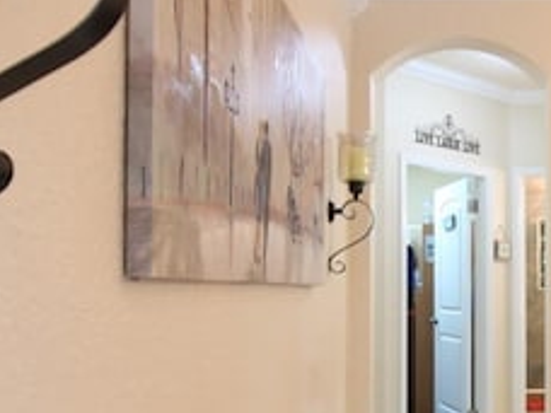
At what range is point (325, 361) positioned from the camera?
2502 millimetres

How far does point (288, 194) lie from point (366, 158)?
2.97 feet

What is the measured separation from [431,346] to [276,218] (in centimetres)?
420

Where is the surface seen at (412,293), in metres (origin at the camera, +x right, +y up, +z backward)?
(1.14, -0.72, -5.53)

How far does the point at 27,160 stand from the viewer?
0.85 metres

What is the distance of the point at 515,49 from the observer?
10.3 feet

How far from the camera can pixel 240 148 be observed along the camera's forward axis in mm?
1460

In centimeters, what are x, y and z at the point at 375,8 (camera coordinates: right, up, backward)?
(50, 93, -335)

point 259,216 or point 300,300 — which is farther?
point 300,300

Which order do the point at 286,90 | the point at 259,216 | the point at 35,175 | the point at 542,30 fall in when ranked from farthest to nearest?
the point at 542,30 → the point at 286,90 → the point at 259,216 → the point at 35,175

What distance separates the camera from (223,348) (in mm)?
1422

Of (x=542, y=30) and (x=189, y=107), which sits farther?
(x=542, y=30)

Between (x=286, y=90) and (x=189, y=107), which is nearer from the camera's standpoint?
(x=189, y=107)

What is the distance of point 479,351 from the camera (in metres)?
4.68

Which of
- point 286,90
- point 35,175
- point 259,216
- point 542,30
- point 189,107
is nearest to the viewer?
point 35,175

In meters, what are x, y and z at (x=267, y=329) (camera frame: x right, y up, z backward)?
(-0.01, -0.31, -1.74)

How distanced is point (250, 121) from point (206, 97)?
26 cm

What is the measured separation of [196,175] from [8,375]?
0.51 m

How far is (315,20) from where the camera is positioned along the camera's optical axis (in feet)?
8.08

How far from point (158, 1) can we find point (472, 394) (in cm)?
422

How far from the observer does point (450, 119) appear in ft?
15.3

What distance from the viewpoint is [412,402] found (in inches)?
216

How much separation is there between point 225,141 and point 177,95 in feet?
0.74
